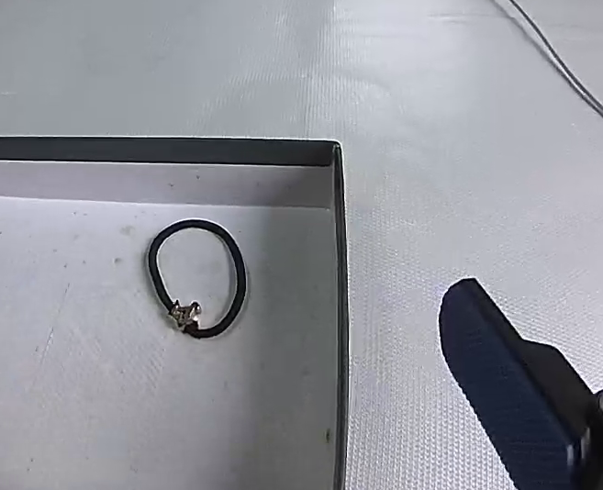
Input: I'd like the distance from the camera to the point at <443, 380>. Give it in inches. Round it.
Output: 8 in
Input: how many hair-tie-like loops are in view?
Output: Just one
Input: Range to the point at <223, 241>? Give it in inches. Round it.
Output: 10 in
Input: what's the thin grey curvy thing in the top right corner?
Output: It looks like a cable.
Input: Where along the depth axis is the silver charm near <185, 314>, counting from the camera? Give it in inches. Round it.
Output: 9 in
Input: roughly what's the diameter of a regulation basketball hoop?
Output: About 46 cm (18 inches)
Input: Identify whichever of the point at <110, 441> and the shallow dark grey box near <78, 150> lies farther from the camera.
Output: the shallow dark grey box near <78, 150>
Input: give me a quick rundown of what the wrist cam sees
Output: A shallow open box with a pale inside and dark rim sits on a light textured surface, with a dark elastic loop lying in it. A dark gripper finger comes in from the lower right. A thin grey cable crosses the top right corner.
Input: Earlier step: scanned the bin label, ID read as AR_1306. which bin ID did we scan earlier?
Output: The scanned bin ID was AR_1306.
